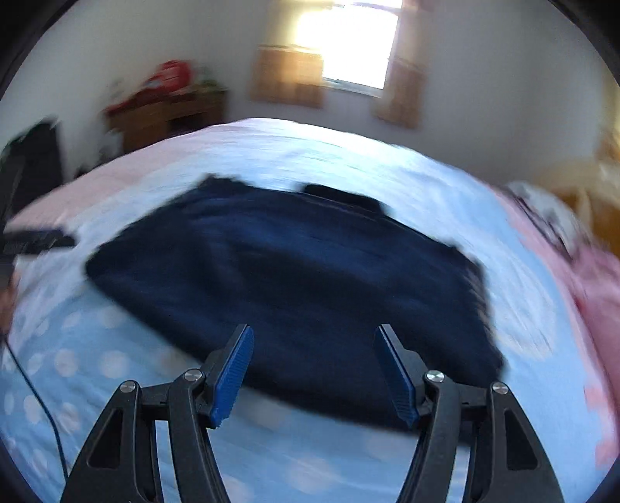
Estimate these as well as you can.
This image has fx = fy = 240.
pixel (399,230) z-depth - 29 centimeters
pixel (470,110) z-depth - 130 centimeters
pixel (275,297) z-depth - 20 centimeters
pixel (233,129) z-depth - 84 centimeters
pixel (272,466) z-depth - 10 centimeters
pixel (414,153) z-depth - 102 centimeters
Euclidean distance pixel (272,466) to pixel (275,297) - 14 centimeters
